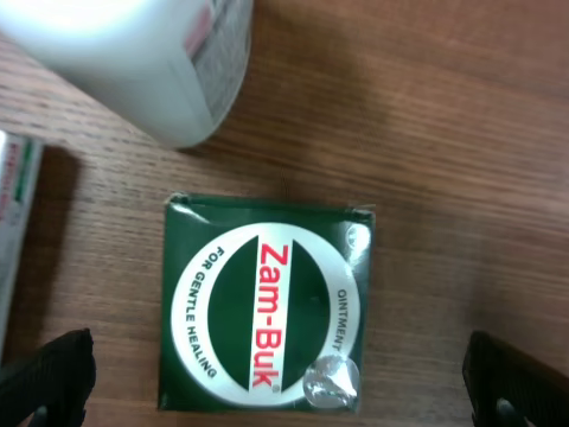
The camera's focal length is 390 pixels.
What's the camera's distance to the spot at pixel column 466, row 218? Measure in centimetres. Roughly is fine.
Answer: 15 centimetres or so.
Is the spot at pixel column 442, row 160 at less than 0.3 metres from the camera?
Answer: Yes
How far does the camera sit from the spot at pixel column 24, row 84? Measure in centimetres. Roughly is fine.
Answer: Roughly 13 centimetres.
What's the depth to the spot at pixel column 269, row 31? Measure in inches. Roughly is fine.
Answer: 5 inches, roughly.
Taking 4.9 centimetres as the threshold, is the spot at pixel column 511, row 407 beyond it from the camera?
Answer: Yes
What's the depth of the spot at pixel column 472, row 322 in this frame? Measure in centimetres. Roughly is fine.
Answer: About 15 centimetres.
